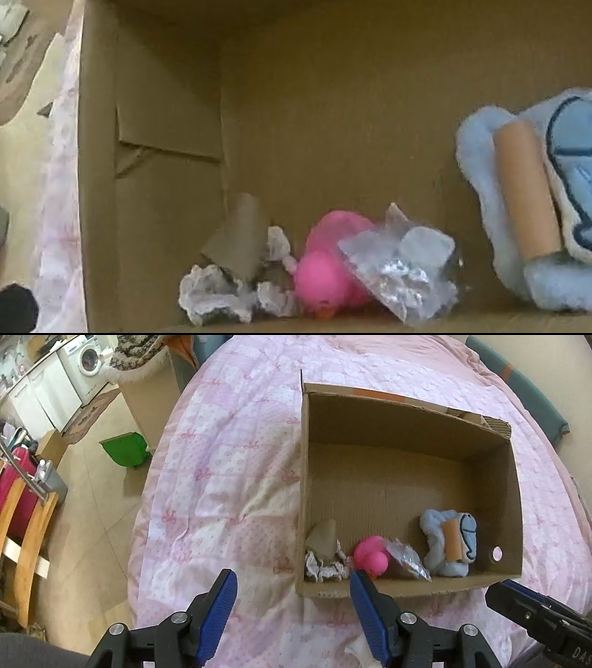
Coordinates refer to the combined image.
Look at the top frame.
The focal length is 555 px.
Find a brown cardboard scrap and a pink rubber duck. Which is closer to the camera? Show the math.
Brown cardboard scrap: at (242, 241), depth ≈ 29.4 cm
Pink rubber duck: at (336, 272), depth ≈ 24.8 cm
Depths: 24.8 < 29.4
Closer: pink rubber duck
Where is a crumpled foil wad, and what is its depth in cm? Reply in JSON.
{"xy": [224, 291], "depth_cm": 28.9}
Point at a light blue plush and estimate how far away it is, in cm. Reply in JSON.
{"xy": [566, 205], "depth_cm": 18.4}
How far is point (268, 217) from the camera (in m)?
0.306
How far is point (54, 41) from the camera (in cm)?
201.5
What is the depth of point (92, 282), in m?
0.239
